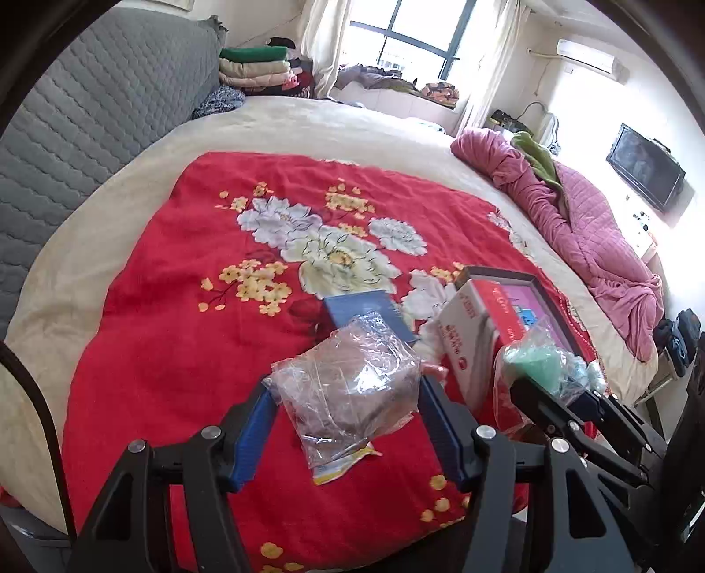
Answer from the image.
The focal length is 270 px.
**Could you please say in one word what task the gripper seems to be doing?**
Tidying

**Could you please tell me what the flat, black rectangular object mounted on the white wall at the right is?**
A wall-mounted television

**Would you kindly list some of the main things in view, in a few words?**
Bed, blankets, boxes, plastic bags, curtains, window, folded fabrics

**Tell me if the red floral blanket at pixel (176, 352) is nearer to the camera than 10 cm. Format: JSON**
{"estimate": false}

